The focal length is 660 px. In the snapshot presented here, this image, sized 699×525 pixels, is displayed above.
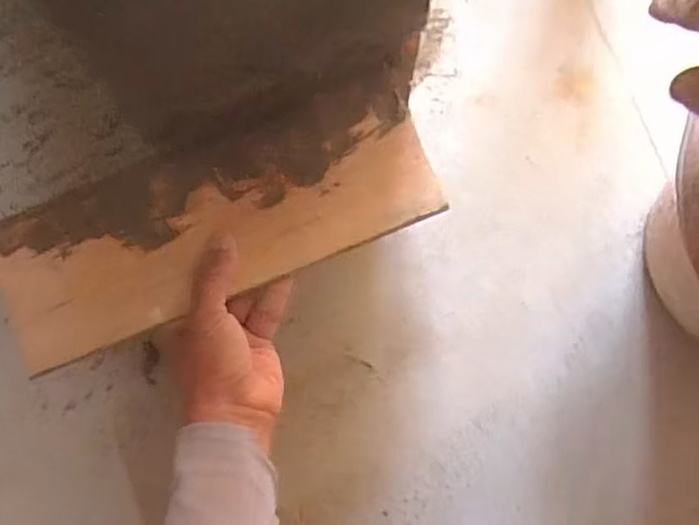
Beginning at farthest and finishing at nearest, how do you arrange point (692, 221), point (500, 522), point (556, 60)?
point (556, 60)
point (500, 522)
point (692, 221)

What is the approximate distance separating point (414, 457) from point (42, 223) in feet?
1.015

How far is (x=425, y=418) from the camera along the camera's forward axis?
49.1 cm

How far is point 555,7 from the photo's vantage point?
1.771 ft

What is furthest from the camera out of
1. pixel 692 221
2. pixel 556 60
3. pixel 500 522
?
pixel 556 60

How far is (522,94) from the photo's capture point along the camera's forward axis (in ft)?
1.739

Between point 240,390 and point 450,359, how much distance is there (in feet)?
0.609

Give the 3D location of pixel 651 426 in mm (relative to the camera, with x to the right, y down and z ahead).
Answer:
(212, 118, 491)

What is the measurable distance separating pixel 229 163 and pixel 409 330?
186 mm

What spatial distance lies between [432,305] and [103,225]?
24.4 centimetres

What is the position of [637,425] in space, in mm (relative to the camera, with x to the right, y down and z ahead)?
(203, 118, 491)

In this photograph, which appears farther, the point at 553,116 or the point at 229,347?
the point at 553,116

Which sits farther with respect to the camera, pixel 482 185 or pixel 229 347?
pixel 482 185

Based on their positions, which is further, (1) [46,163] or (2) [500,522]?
(1) [46,163]

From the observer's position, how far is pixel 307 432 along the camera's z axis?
491mm

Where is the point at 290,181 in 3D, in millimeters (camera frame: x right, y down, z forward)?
(-38, -49, 414)

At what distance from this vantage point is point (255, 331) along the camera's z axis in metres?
0.418

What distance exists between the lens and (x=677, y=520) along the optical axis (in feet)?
1.572

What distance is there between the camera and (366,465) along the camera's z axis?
48.6 centimetres

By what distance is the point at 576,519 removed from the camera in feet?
1.568

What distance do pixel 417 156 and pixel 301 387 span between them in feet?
0.640

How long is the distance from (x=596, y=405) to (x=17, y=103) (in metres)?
0.519

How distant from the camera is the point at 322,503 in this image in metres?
0.479
